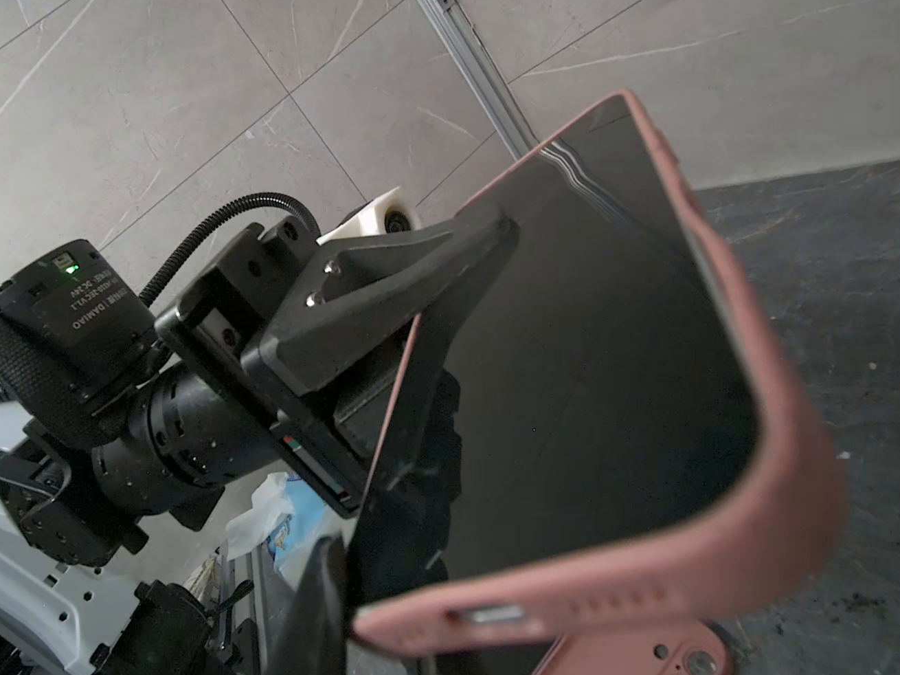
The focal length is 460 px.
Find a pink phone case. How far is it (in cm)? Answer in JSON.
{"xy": [604, 670], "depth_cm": 26.6}
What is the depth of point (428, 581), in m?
0.074
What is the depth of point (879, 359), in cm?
29.2
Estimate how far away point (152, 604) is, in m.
0.399
